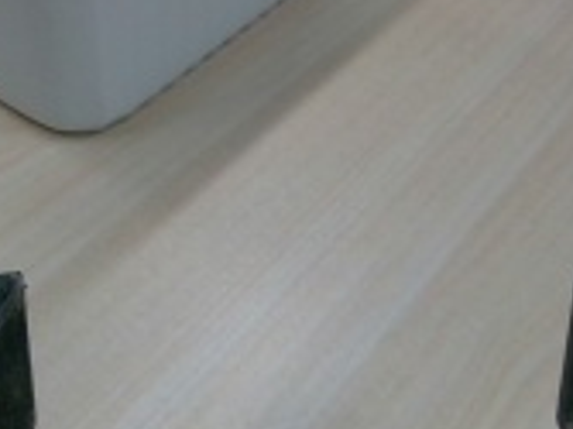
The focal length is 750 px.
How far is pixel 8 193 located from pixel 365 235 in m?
0.11

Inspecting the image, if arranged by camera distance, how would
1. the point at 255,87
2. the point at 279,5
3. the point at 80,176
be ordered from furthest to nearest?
1. the point at 279,5
2. the point at 255,87
3. the point at 80,176

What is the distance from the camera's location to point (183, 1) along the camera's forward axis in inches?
9.36

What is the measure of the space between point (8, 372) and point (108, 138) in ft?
0.51

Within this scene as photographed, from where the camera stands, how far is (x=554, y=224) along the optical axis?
0.754ft

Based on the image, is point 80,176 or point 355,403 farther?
point 80,176

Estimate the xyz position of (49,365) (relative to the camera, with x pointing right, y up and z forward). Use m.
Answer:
(-0.059, -0.038, 0.181)

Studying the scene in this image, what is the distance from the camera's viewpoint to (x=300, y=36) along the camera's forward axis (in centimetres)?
28.2

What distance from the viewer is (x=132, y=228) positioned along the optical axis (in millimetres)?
213

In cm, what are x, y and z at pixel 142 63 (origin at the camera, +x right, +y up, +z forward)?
(-4.6, 4.7, 23.5)

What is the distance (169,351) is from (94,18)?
9.4 centimetres

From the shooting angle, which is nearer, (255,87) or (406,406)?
(406,406)

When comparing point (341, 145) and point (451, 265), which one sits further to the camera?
point (341, 145)

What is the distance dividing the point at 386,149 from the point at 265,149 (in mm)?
39

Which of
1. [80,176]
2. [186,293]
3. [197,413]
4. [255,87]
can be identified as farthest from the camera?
[255,87]

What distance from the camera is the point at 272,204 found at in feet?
0.73

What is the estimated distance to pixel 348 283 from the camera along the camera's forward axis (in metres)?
0.21

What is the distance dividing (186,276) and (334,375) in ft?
0.16

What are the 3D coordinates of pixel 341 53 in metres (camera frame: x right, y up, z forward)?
(0.019, 0.058, 0.277)

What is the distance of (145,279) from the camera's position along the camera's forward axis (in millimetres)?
201

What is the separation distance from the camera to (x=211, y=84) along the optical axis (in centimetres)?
25.9

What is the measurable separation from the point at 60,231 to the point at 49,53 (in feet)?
0.17

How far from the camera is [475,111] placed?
262 millimetres
